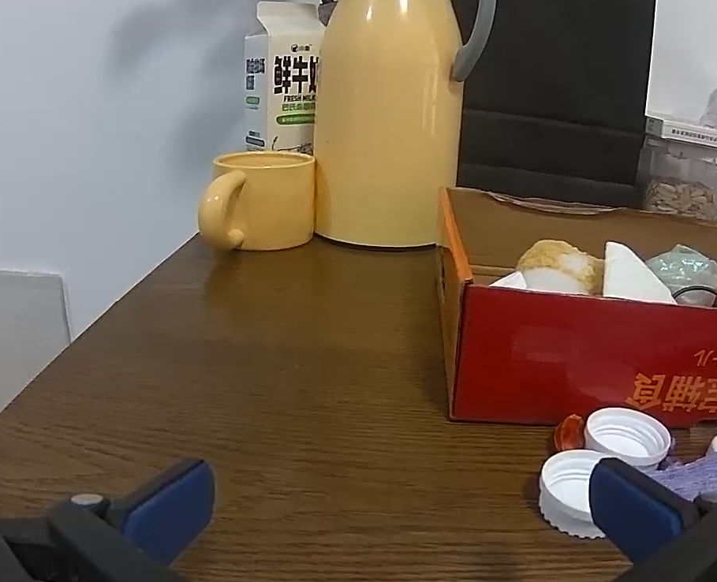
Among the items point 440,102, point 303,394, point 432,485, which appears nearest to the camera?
point 432,485

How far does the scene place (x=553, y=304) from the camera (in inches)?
9.67

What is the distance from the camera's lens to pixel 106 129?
790 mm

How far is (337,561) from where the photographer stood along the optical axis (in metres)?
0.194

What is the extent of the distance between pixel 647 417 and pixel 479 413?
82 millimetres

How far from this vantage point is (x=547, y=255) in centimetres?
35.0

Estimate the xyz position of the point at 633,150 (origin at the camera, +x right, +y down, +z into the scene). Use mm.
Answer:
(312, -165, 610)

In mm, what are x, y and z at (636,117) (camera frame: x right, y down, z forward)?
(312, -202, 596)

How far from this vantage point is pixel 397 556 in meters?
0.197

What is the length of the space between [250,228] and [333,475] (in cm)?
31.3

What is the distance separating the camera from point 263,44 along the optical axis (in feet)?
1.843

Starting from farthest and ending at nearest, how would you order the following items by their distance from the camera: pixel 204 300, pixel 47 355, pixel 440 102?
pixel 47 355 > pixel 440 102 > pixel 204 300

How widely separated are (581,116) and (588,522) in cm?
52.7

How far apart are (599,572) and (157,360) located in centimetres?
25.6

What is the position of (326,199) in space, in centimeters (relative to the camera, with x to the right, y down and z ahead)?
(-3.0, -8.4, 54.0)

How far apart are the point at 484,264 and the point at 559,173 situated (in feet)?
0.751

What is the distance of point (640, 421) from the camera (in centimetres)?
24.7

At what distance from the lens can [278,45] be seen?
556mm

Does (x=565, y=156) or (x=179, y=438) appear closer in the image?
(x=179, y=438)

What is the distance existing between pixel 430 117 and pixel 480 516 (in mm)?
374

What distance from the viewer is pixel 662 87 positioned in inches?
26.90

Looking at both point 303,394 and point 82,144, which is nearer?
point 303,394

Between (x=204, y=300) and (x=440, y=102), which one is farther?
(x=440, y=102)
